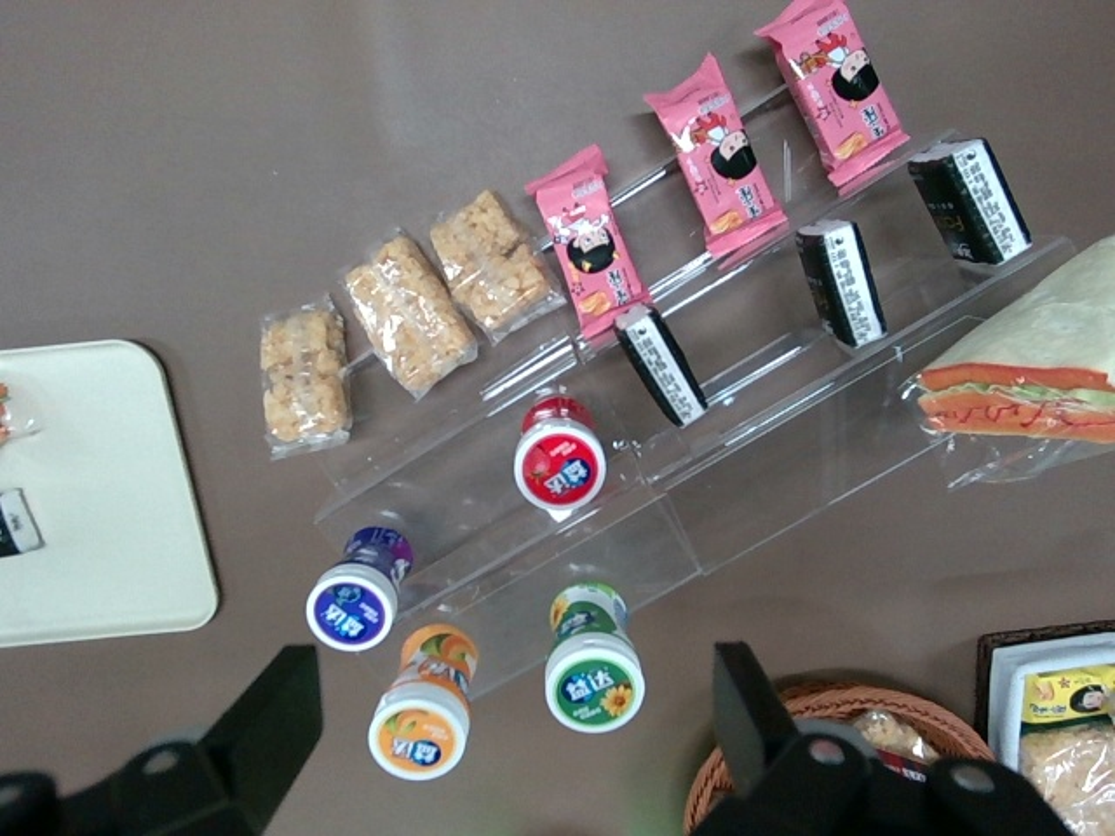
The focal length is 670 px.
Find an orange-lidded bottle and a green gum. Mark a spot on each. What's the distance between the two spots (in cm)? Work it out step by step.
Orange-lidded bottle: pixel (418, 728), depth ≈ 37.2 cm
Green gum: pixel (594, 678), depth ≈ 36.7 cm
Gap across the image ≈ 10.2 cm
Depth gap = 37.2 - 36.7 = 0.5 cm
Straight-line distance = √(gap across the image² + depth gap²) = √(10.2² + 0.5²) = 10.2 cm
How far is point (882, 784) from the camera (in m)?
0.095
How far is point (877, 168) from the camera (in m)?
0.467
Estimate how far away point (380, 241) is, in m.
0.531
